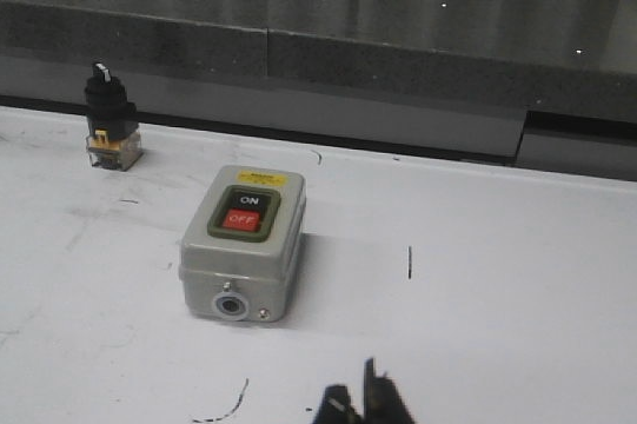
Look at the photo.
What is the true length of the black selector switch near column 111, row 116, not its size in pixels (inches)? 2.8 inches.
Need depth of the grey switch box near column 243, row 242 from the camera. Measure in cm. 31.4 centimeters.
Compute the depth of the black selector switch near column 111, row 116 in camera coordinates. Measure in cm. 43.6 centimeters.
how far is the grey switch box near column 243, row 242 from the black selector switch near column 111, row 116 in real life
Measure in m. 0.198 meters.
